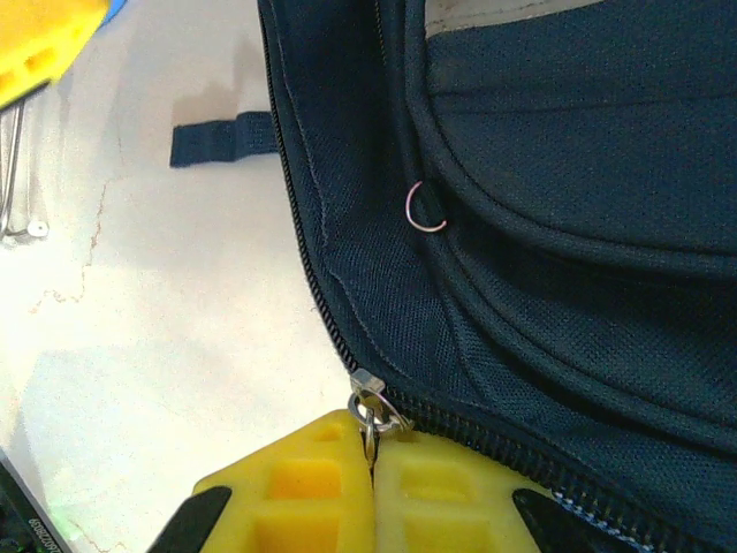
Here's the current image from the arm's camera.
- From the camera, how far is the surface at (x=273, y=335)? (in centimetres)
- 22.5 cm
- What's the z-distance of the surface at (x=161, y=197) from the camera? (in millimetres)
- 276 mm
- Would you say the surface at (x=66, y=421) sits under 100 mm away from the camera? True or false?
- False
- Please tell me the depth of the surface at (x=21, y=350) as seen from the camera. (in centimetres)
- 35.4 cm
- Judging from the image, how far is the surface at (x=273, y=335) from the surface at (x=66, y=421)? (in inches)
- 7.9 in
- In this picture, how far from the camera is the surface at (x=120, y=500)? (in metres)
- 0.278 m
